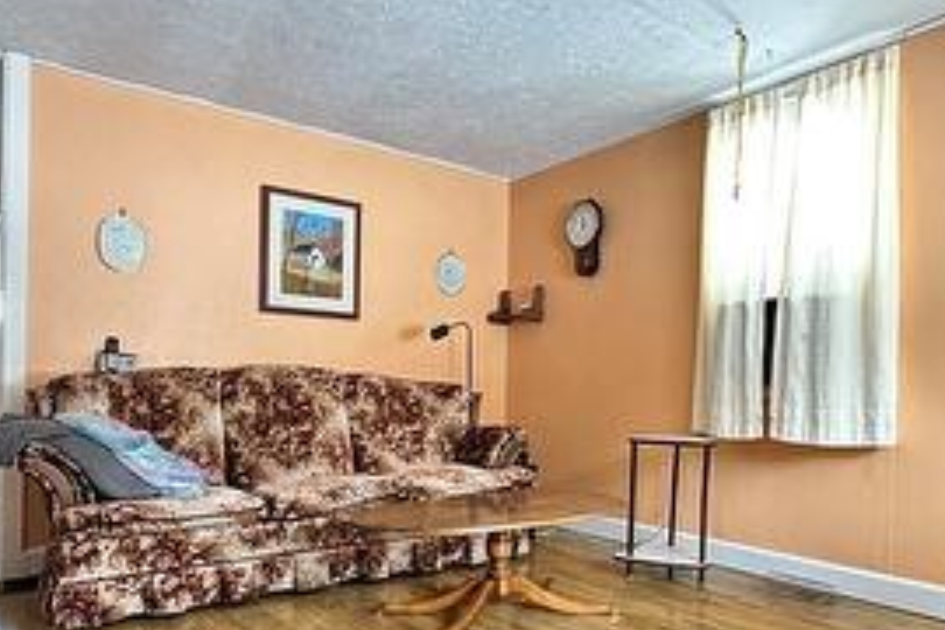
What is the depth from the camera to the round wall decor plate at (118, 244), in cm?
352.1
